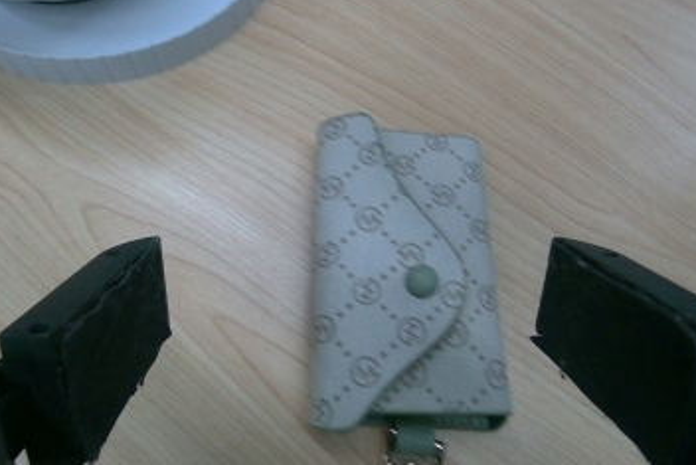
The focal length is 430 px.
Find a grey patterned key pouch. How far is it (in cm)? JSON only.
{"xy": [408, 365], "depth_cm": 12.6}
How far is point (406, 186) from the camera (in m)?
0.154
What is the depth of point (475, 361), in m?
0.133
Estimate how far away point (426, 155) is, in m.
0.162
